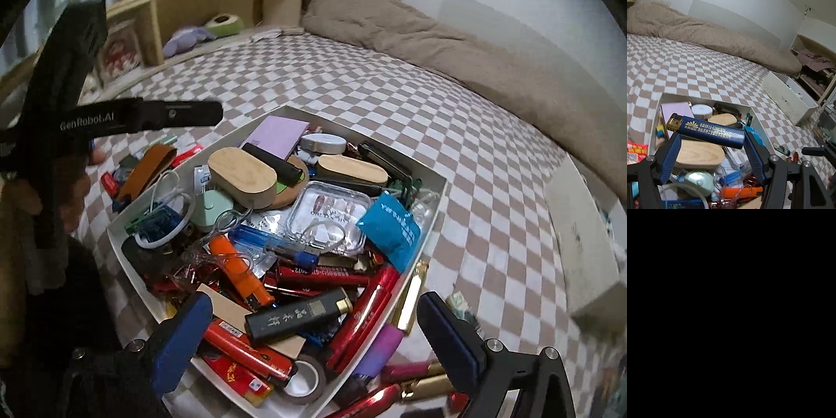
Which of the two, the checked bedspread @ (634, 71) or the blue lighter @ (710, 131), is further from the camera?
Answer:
The checked bedspread
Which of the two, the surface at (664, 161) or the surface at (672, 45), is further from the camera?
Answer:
The surface at (672, 45)
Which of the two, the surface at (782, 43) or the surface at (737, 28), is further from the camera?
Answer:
The surface at (782, 43)
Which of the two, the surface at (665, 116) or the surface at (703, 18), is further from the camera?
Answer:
The surface at (703, 18)
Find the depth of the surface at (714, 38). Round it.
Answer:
0.87m
